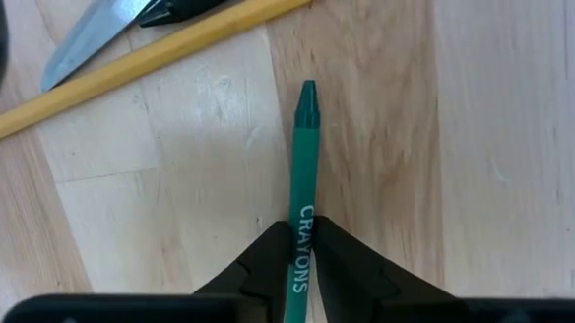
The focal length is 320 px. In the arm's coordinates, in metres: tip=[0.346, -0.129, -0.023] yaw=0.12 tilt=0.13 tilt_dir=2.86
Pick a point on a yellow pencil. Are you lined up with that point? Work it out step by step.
Yellow pencil: pixel (135, 64)
Where the gripper would land: (304, 236)
Error right in the picture ≈ -0.043 m
Error up in the picture ≈ 0.056 m
Picture right, in the arm's axes = (cos(yaw), sin(yaw)) = (cos(0.12), sin(0.12)) = (0.993, 0.120)
Picture up, in the arm's axes = (-sin(yaw), cos(yaw)) = (-0.120, 0.993)
Move = error right × picture right + error up × picture up = -0.043 × (0.993, 0.120) + 0.056 × (-0.120, 0.993) = (-0.049, 0.050) m
Target = tip + move = (0.346, -0.129) + (-0.049, 0.050) = (0.297, -0.079) m
Distance to move = √((-0.049)² + 0.050²) = 0.070 m
Lined up (within 0.02 m)? 0.070 ≥ 0.02, so no
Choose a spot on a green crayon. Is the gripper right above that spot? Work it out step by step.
Green crayon: pixel (303, 168)
Where the gripper would land: (304, 236)
Error right in the picture ≈ 0.000 m
Error up in the picture ≈ 0.029 m
Picture right, in the arm's axes = (cos(yaw), sin(yaw)) = (cos(0.12), sin(0.12)) = (0.993, 0.120)
Picture up, in the arm's axes = (-sin(yaw), cos(yaw)) = (-0.120, 0.993)
Move = error right × picture right + error up × picture up = 0.000 × (0.993, 0.120) + 0.029 × (-0.120, 0.993) = (-0.003, 0.029) m
Target = tip + move = (0.346, -0.129) + (-0.003, 0.029) = (0.343, -0.100) m
Distance to move = √((-0.003)² + 0.029²) = 0.029 m
Lined up (within 0.02 m)? 0.029 ≥ 0.02, so no
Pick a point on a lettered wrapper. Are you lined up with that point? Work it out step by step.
Lettered wrapper: pixel (301, 222)
Where the gripper would land: (304, 236)
Error right in the picture ≈ 0.000 m
Error up in the picture ≈ 0.014 m
Picture right, in the arm's axes = (cos(yaw), sin(yaw)) = (cos(0.12), sin(0.12)) = (0.993, 0.120)
Picture up, in the arm's axes = (-sin(yaw), cos(yaw)) = (-0.120, 0.993)
Move = error right × picture right + error up × picture up = 0.000 × (0.993, 0.120) + 0.014 × (-0.120, 0.993) = (-0.002, 0.014) m
Target = tip + move = (0.346, -0.129) + (-0.002, 0.014) = (0.344, -0.115) m
Distance to move = √((-0.002)² + 0.014²) = 0.014 m
Lined up (within 0.02 m)? 0.014 < 0.02, so yes
